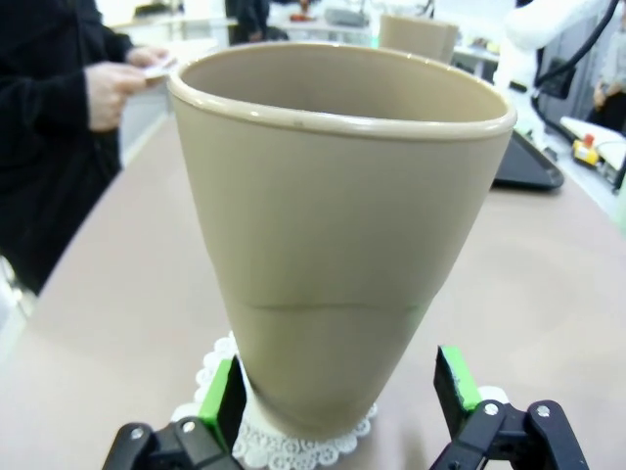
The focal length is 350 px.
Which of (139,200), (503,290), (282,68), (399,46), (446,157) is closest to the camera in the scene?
(446,157)

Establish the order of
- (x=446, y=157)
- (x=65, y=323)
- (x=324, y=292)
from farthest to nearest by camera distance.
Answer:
1. (x=65, y=323)
2. (x=324, y=292)
3. (x=446, y=157)

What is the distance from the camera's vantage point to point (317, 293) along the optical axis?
7.6cm

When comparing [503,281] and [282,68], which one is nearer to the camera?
[282,68]

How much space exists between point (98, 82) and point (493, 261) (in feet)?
1.523

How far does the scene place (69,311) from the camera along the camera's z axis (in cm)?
20.6

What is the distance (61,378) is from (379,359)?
190mm

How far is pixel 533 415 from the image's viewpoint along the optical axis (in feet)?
0.253

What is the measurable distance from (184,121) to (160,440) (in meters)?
0.082

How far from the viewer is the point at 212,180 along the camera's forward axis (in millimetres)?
67

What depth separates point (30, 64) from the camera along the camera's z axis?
11.98 inches

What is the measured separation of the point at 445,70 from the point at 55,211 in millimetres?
512

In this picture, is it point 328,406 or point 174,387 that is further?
point 174,387

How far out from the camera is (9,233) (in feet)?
1.220

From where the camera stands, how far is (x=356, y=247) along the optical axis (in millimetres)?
67

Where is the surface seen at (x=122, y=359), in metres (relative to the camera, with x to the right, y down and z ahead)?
(-0.113, 0.071, 0.184)

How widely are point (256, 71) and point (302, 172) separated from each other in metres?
0.069

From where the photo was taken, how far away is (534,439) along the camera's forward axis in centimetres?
7.3

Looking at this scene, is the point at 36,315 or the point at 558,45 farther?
the point at 558,45

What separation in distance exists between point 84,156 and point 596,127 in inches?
61.72

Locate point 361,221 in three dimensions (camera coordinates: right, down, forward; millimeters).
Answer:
(9, -3, 62)

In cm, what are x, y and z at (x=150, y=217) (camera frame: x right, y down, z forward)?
(-14.3, -2.0, 29.2)

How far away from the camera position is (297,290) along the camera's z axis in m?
0.077
